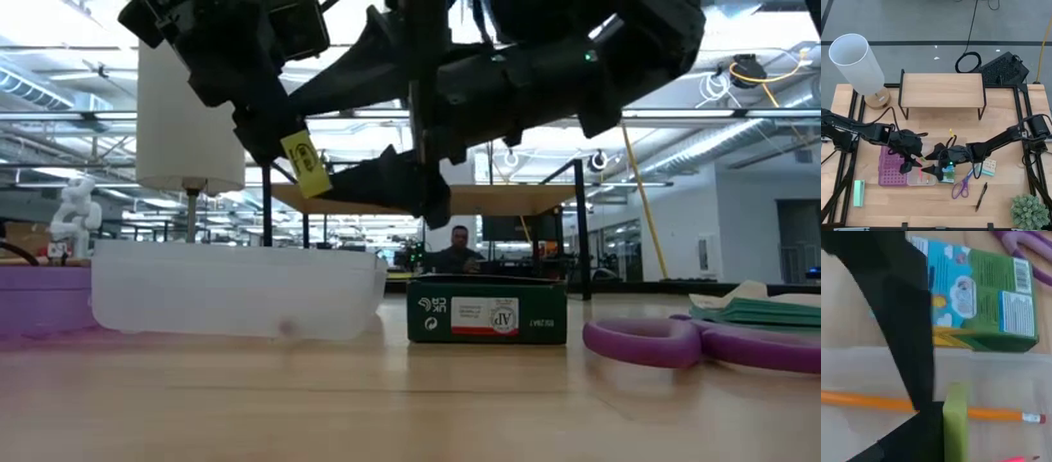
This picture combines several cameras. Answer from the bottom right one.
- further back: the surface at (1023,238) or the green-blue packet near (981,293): the surface at (1023,238)
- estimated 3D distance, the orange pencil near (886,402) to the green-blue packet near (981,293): 4in
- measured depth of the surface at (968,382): 9in
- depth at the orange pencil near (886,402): 8in
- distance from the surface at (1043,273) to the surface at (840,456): 8in
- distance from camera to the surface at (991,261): 10in
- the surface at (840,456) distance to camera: 8in
